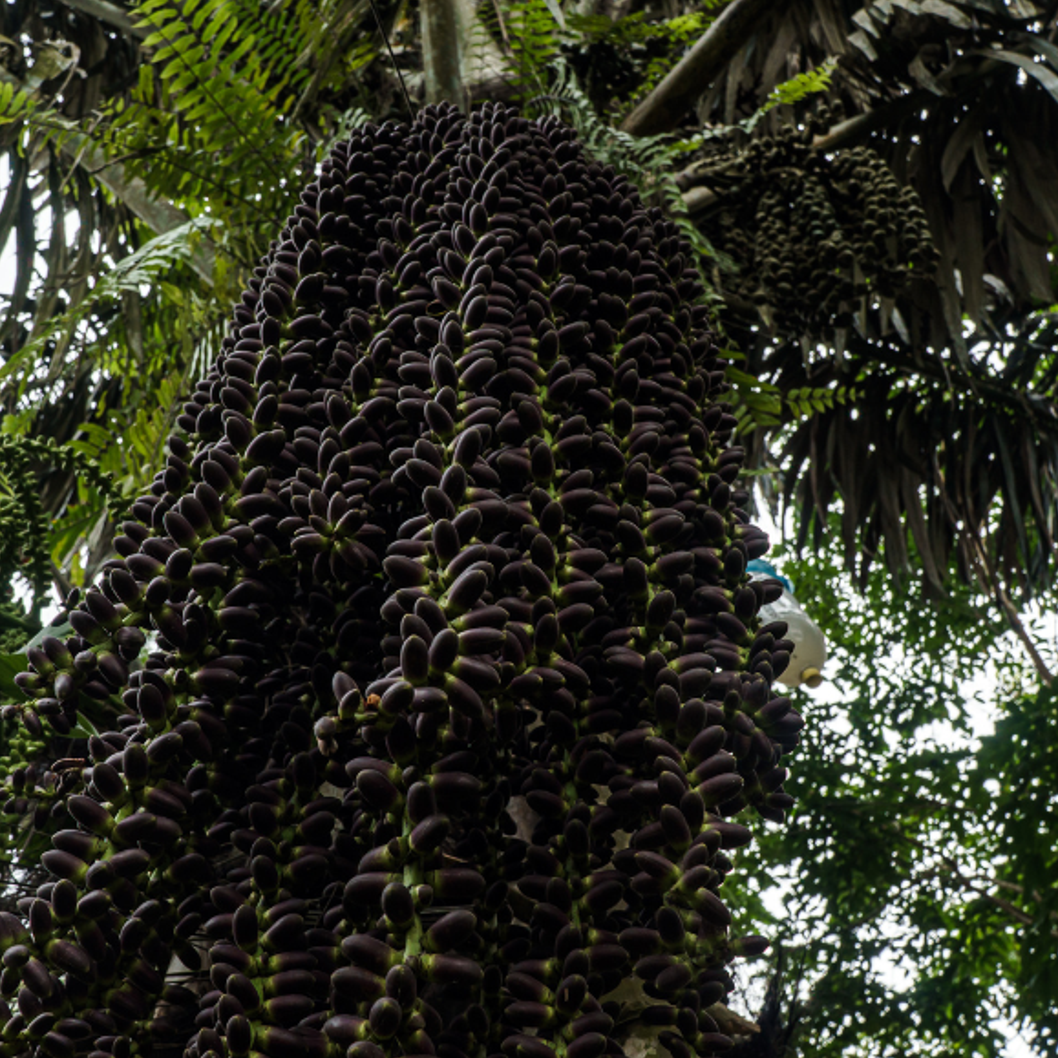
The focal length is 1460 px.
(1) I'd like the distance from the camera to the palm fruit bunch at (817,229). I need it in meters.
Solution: Roughly 3.446 m.
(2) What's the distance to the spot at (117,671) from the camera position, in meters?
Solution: Depth: 1.902 m.
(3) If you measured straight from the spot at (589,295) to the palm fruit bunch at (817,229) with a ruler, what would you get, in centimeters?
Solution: roughly 152.5 cm
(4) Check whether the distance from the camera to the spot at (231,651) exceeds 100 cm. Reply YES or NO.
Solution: YES
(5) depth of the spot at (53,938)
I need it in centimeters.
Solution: Depth: 176.3 cm.
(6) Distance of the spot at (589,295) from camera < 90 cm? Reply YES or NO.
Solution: NO
